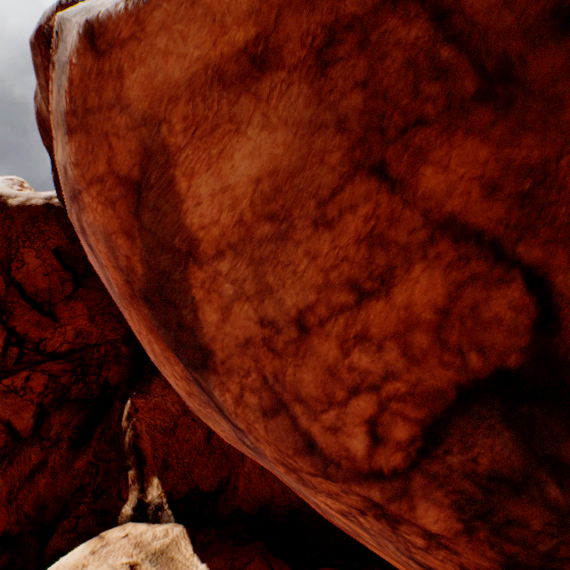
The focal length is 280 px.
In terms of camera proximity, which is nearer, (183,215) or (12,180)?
(183,215)

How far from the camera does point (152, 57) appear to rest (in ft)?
8.85

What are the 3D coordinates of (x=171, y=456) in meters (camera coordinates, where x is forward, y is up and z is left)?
(9.21, -5.54, 3.67)

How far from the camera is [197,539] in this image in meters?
7.16

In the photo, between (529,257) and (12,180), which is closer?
(529,257)

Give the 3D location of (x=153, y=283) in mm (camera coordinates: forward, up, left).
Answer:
(2846, 13, 1312)

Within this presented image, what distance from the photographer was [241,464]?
887 cm

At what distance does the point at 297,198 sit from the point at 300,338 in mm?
1230

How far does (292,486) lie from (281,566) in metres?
4.20

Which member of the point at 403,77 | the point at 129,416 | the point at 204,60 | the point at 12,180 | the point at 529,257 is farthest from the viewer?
the point at 12,180

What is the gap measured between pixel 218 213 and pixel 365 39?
5.79 feet

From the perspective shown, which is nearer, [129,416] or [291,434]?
[291,434]

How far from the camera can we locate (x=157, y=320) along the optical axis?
292 centimetres

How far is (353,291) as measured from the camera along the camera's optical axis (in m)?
2.16

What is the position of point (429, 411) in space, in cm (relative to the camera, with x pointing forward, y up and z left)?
(193, -86, -98)

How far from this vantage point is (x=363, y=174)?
86.2 inches

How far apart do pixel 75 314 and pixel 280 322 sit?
1363cm

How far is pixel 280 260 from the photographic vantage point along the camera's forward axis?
2.52 meters

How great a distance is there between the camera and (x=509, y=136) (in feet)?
5.56

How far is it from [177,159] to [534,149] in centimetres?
267

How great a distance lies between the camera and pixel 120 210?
2873mm

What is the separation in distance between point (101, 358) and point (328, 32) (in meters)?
14.4

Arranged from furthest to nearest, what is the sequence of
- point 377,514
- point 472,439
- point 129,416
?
point 129,416 → point 377,514 → point 472,439
